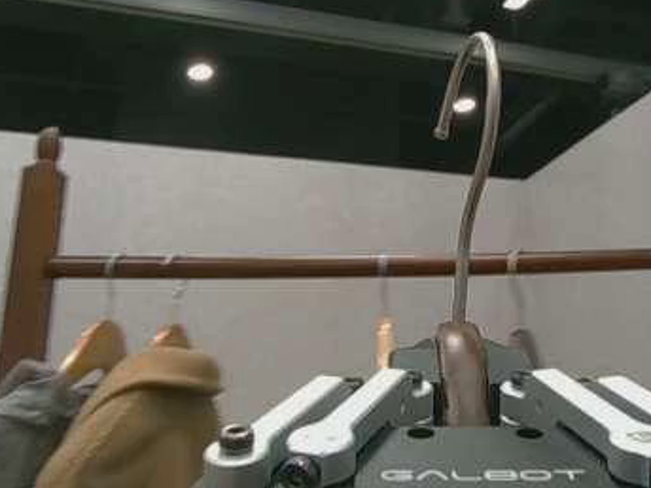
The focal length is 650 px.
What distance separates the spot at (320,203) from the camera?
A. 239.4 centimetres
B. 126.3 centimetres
A
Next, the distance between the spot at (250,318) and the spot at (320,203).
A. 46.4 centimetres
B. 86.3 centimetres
A
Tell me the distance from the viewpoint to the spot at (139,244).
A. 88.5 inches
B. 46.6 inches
A
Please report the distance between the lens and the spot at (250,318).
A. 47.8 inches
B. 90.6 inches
B
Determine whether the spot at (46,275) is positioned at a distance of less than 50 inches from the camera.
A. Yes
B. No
A
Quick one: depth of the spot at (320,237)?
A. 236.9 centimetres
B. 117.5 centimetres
A
